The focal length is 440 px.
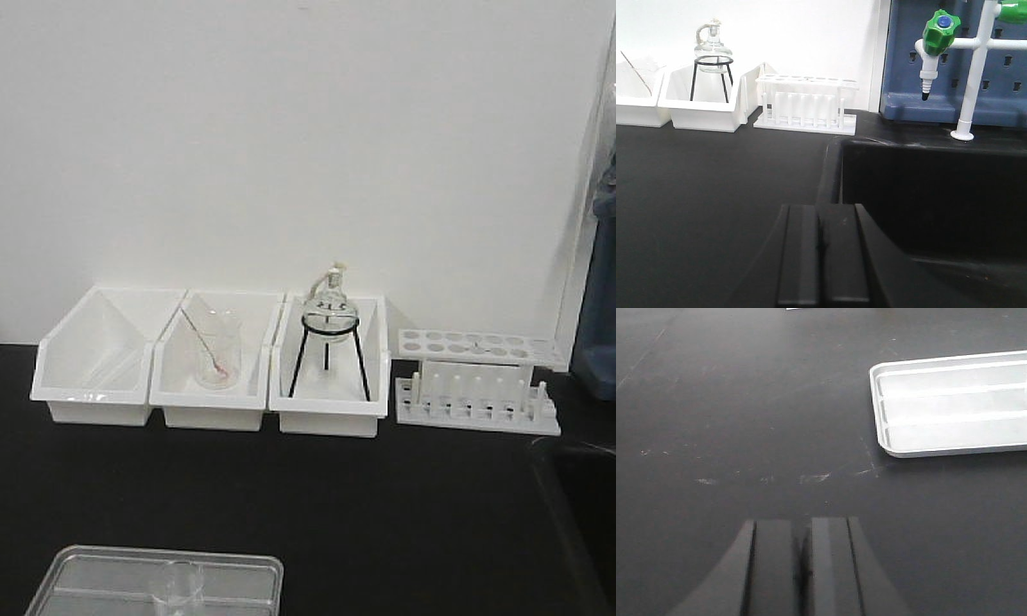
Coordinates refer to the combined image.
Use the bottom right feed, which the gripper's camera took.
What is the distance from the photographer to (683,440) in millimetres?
392

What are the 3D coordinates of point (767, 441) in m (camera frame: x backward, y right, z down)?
(-0.377, -0.047, -0.018)

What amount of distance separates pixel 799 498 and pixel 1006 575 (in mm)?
141

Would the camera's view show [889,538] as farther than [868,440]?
No

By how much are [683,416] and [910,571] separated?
27.1 centimetres

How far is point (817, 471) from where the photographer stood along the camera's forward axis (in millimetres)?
340

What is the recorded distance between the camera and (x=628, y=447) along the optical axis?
1.291 feet

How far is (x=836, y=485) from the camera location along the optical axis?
12.83 inches

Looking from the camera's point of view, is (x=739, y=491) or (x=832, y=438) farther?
(x=832, y=438)

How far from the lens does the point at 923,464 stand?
332mm

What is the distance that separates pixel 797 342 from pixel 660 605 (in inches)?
14.05

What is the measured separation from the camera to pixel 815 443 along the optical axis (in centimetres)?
36.7

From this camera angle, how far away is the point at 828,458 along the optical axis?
13.77 inches

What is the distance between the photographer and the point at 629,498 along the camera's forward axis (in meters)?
0.340

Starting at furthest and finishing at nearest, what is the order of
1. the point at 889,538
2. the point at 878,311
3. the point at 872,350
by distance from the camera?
the point at 878,311, the point at 872,350, the point at 889,538

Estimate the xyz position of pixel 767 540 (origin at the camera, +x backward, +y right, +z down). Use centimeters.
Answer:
(-10.7, -1.3, 1.9)

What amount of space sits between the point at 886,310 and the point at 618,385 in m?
0.348
